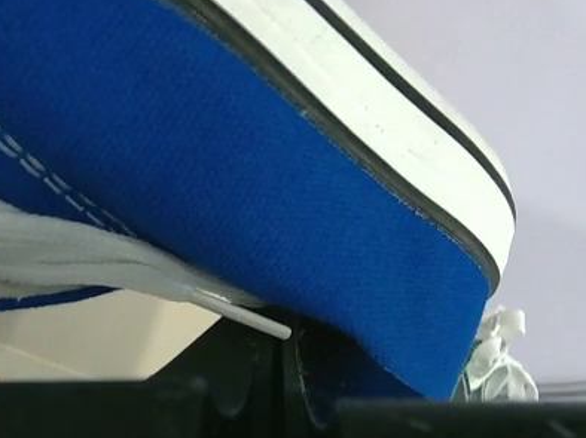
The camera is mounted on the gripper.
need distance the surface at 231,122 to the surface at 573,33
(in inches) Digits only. 15.9
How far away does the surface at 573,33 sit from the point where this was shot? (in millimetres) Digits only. 409
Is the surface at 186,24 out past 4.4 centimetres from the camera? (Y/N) Y
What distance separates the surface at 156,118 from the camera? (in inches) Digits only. 3.1
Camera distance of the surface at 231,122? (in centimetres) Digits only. 8.1
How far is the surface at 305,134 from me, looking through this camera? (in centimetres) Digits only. 8.6
